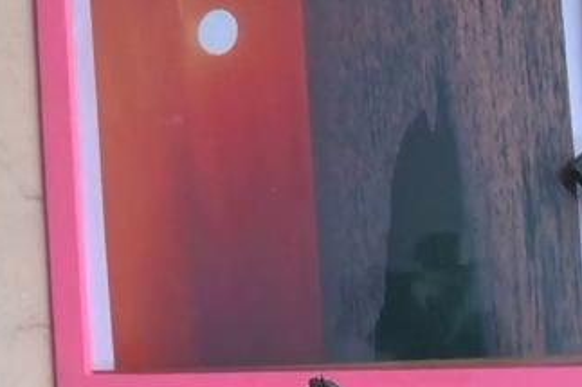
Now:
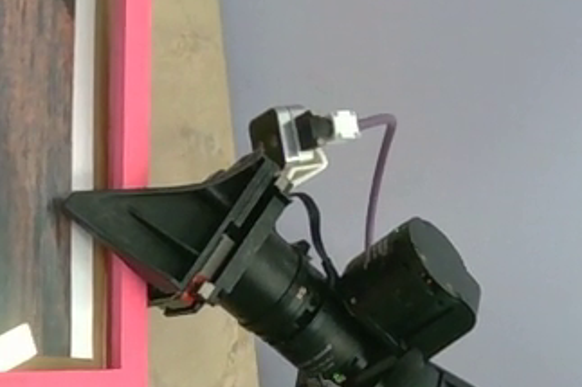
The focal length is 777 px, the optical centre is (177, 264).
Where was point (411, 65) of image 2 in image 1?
hidden
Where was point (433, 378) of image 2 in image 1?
out of view
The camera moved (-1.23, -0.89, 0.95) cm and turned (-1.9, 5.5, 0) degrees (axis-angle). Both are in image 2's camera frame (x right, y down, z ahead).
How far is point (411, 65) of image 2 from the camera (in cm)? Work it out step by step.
Match in image 1: hidden, so can't triangulate
Estimated depth ≈ 78.6 cm
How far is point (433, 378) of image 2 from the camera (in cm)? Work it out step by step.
Match in image 1: out of view, so can't triangulate
Estimated depth ≈ 48.3 cm
